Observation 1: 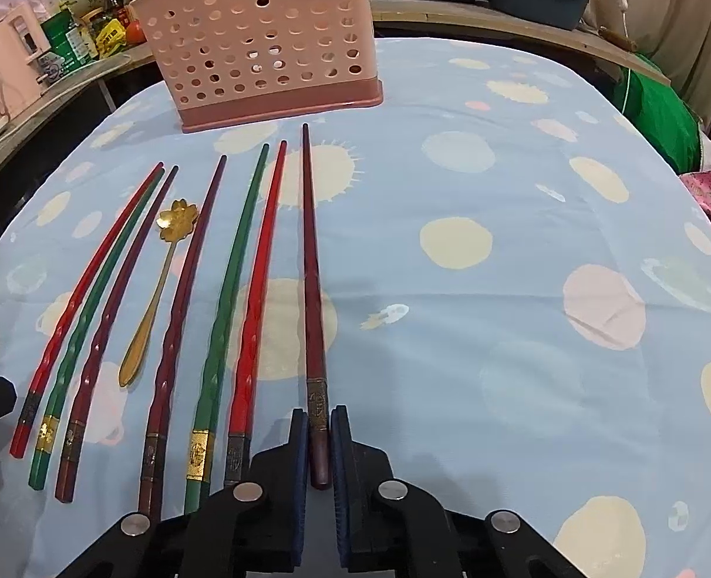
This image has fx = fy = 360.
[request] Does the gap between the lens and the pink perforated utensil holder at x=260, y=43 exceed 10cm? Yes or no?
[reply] Yes
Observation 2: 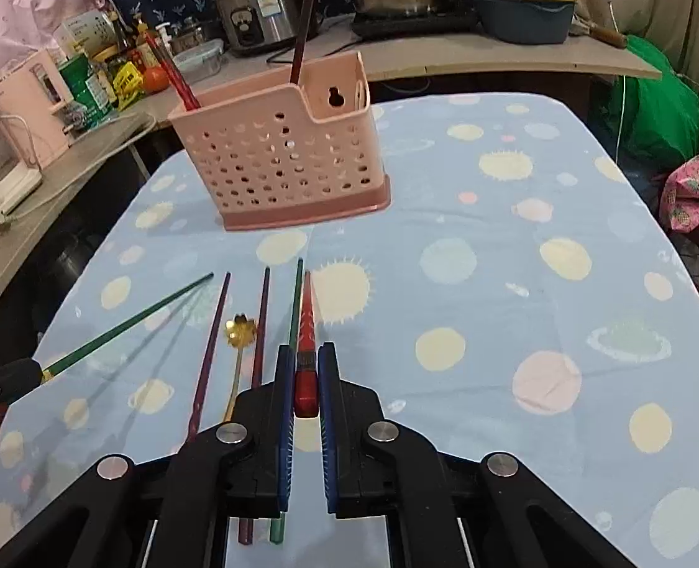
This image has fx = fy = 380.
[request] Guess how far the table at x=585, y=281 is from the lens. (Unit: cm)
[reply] Around 26.5cm
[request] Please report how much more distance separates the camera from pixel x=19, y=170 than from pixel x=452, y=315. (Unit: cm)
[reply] Around 24.8cm
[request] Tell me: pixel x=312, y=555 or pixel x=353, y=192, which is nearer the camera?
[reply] Pixel x=312, y=555
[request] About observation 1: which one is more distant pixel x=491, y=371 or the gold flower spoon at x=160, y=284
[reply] The gold flower spoon at x=160, y=284
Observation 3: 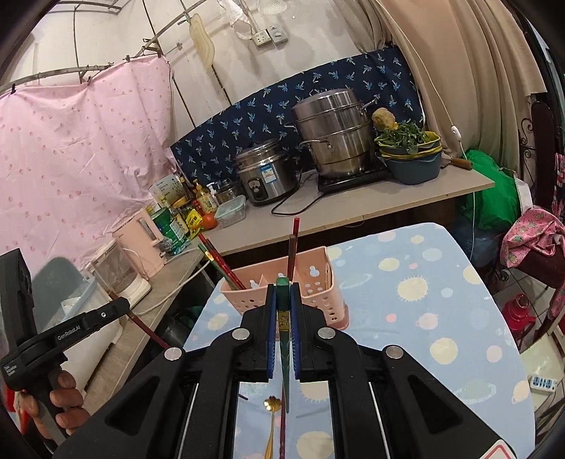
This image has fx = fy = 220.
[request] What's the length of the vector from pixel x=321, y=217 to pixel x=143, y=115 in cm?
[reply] Around 112.2cm
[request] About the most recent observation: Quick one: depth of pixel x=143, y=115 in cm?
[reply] Around 90.0cm
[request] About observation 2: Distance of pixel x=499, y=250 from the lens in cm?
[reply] Around 30.4cm
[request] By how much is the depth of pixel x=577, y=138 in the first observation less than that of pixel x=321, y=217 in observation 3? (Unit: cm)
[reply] 44.7cm
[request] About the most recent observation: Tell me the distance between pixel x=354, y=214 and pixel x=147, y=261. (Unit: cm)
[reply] Around 76.7cm
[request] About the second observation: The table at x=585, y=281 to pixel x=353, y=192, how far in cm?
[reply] Around 22.5cm
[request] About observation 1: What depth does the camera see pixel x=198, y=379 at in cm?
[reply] Around 13.6cm
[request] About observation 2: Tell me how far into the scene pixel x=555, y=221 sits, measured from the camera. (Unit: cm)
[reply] Around 31.2cm
